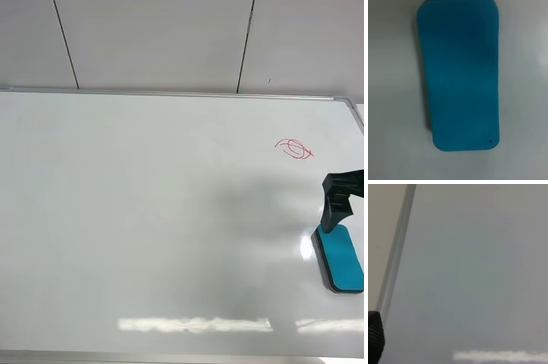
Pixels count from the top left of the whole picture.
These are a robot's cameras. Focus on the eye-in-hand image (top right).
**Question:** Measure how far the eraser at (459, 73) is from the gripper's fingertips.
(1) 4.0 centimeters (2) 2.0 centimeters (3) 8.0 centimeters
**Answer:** (3)

